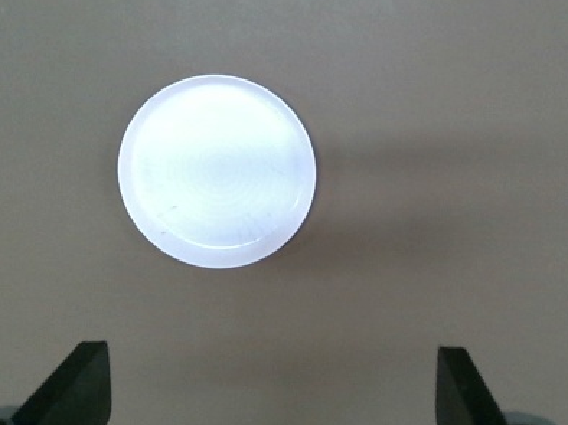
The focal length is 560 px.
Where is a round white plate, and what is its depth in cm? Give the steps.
Pixel: (216, 154)
Edges: (118, 171), (314, 171)
Size in the image = 314 - 118 = 196 px
Physical size ≈ 18.4 cm
Distance from the camera = focal length * physical size / size in the image = 560 * 18.4 / 196 = 52.6 cm
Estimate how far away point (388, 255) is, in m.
0.56
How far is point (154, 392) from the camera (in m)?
0.58
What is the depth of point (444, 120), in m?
0.53
